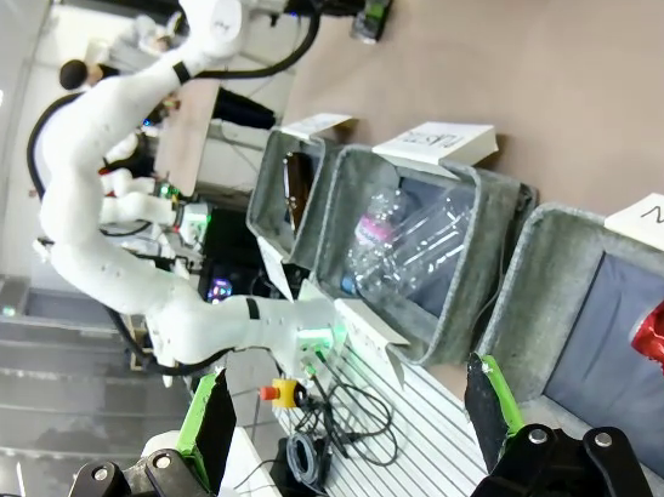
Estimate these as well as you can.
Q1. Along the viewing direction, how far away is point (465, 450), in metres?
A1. roughly 0.634 metres

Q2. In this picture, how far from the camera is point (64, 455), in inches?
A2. roughly 100.3 inches

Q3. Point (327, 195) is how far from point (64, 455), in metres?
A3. roughly 3.092 metres

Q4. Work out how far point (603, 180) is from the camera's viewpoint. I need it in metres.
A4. roughly 0.390 metres

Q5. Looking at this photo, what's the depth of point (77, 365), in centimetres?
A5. roughly 358.6 centimetres

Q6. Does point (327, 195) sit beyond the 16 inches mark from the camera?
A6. yep

